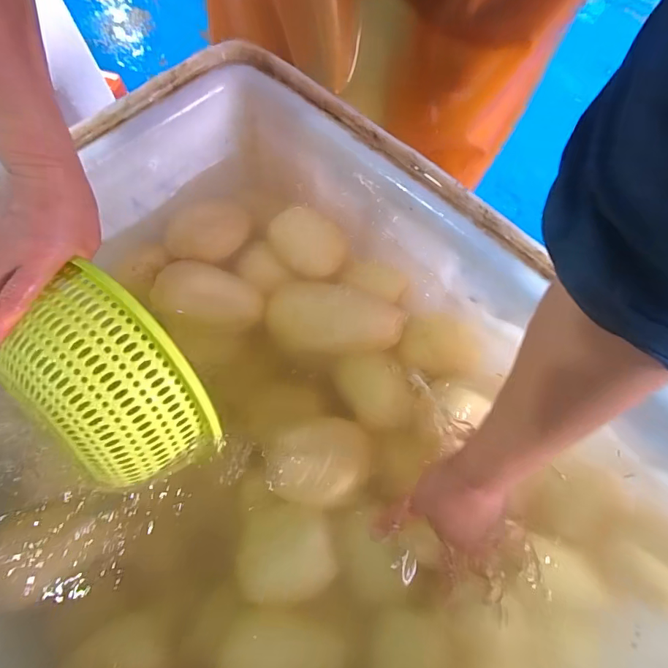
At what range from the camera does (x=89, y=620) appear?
0.393m

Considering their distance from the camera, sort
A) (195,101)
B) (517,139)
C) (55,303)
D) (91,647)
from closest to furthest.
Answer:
(55,303) < (91,647) < (195,101) < (517,139)

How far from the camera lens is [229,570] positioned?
44.4 cm

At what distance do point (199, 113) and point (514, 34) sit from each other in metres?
0.316

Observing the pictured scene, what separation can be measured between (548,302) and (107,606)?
1.520 feet

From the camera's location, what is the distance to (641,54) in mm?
170

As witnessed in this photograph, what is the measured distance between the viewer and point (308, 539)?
0.407 m

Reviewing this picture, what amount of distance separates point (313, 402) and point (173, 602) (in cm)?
23.6

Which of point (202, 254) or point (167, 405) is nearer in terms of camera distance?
point (167, 405)

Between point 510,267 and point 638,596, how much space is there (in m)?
0.318

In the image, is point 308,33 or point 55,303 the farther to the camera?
point 308,33

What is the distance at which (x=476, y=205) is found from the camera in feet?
1.263

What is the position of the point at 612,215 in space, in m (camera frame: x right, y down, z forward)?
(0.121, -0.052, 0.186)

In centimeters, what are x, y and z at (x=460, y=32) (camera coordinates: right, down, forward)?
(12.0, -28.6, 40.5)

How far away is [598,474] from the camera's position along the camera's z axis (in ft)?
1.357

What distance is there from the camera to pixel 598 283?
0.656 feet

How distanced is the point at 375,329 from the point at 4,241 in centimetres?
34.2

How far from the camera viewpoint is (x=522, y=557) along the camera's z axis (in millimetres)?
380

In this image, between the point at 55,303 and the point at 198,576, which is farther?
the point at 198,576

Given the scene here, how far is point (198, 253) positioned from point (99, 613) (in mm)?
371

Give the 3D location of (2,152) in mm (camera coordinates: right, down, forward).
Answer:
(-254, -139, 327)

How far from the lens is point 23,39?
0.950ft

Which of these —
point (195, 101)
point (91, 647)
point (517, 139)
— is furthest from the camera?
point (517, 139)
